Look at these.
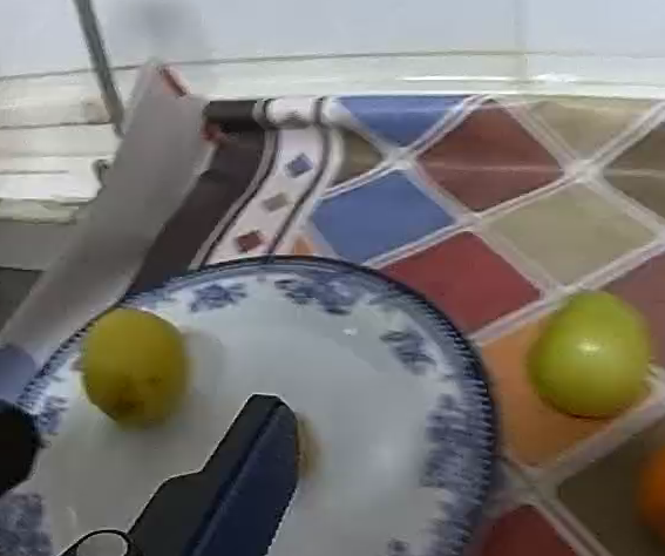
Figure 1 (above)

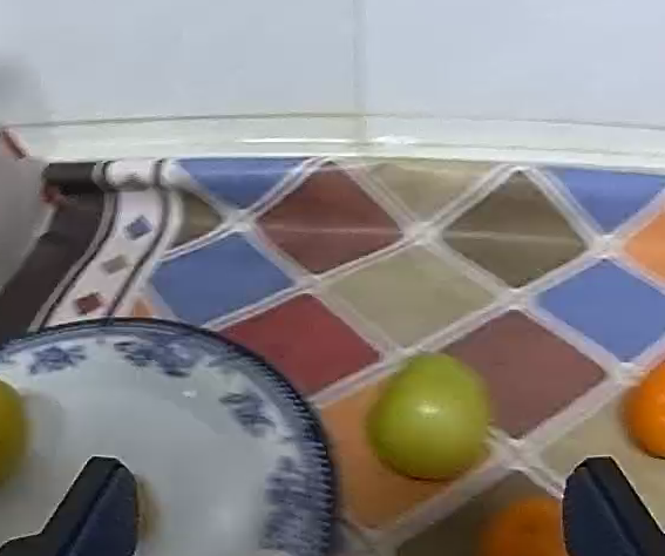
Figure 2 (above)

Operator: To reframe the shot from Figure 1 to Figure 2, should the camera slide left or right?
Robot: right
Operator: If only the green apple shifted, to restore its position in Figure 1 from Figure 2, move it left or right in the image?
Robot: right
